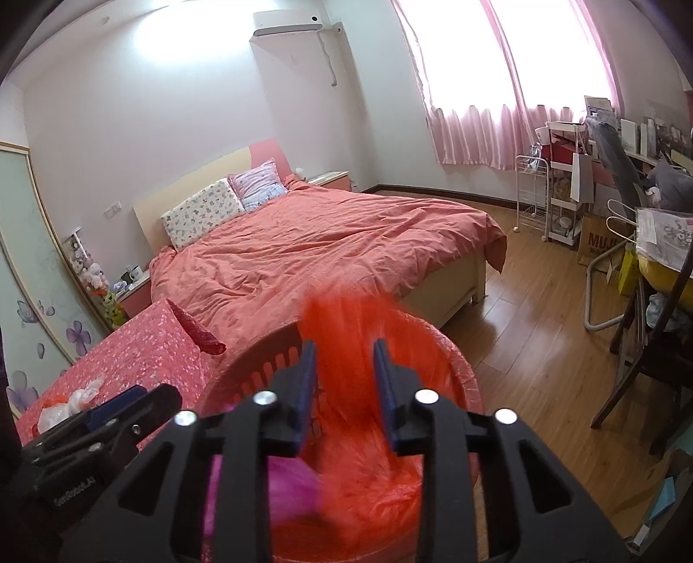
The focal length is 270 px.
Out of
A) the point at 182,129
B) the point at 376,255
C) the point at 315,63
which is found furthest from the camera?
the point at 315,63

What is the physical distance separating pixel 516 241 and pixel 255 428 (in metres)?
1.924

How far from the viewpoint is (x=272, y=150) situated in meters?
2.268

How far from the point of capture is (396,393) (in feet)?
0.268

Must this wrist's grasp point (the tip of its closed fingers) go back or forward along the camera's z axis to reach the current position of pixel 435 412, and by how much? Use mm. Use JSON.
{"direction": "back", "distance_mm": 59}

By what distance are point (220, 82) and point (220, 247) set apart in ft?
5.671

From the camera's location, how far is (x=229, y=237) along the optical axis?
167.2 centimetres

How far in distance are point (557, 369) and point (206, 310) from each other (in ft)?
4.533

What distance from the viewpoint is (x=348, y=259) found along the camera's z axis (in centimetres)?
88.6

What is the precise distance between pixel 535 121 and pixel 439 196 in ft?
4.381

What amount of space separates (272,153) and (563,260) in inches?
100.08

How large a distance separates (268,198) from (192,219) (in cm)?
67.8

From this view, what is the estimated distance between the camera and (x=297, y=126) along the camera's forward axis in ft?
7.799

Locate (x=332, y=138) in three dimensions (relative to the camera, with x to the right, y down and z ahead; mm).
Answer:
(-135, -1603, 2644)

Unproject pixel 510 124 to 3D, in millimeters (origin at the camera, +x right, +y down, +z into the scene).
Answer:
(1233, -1187, 1445)

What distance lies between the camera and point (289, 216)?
64.36 inches

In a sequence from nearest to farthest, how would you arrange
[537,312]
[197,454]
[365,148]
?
[197,454]
[537,312]
[365,148]

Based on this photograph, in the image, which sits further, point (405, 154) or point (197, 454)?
point (405, 154)

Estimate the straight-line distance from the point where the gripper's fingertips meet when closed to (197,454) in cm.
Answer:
8.7

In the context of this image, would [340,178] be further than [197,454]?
Yes

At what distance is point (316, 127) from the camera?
2.496 meters

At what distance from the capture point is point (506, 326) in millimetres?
1042

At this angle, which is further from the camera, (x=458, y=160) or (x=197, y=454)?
(x=458, y=160)

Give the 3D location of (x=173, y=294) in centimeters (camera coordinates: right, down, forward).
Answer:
(-89.5, 5.5, 118.4)

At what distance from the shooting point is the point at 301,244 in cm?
116.7

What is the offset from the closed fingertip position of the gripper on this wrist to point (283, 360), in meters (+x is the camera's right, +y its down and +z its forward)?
(-0.079, 0.061, 0.192)

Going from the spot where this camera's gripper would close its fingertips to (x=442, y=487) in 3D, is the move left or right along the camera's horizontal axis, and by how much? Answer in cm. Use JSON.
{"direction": "right", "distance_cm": 2.1}
